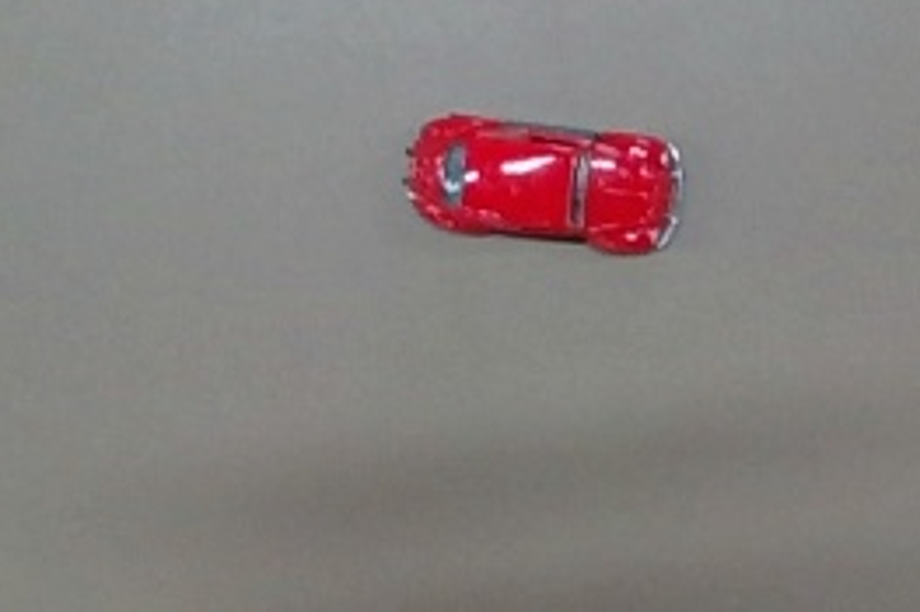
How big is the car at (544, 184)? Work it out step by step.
Physical size ≈ 10.8 cm
Edges: (409, 169), (680, 199)
Apparent size = √((680 − 409)² + (199 − 169)²) = 273 px
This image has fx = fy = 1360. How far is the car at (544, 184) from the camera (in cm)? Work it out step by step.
Depth = focal length × physical size / apparent size = 1360 × 10.8 / 273 = 53.8 cm
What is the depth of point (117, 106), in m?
0.557
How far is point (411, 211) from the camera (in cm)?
56.6
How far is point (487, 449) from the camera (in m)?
0.582
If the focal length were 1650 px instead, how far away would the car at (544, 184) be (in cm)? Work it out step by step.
Depth = focal length × physical size / apparent size = 1650 × 10.8 / 273 = 65.3 cm
